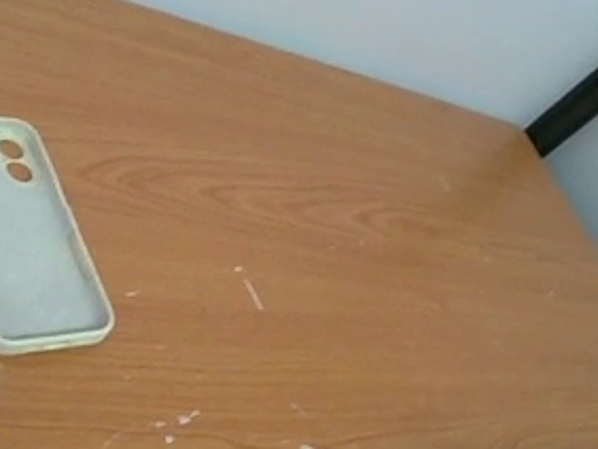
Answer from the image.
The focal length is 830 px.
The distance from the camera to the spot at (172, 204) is 53.7 centimeters.
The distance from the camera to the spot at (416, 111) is 85.7 centimeters.
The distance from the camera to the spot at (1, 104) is 49.5 centimeters.
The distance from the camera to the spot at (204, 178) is 57.5 centimeters.
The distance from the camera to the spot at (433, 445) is 54.9 centimeters.
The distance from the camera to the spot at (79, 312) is 42.7 centimeters.
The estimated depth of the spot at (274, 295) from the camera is 54.3 centimeters.
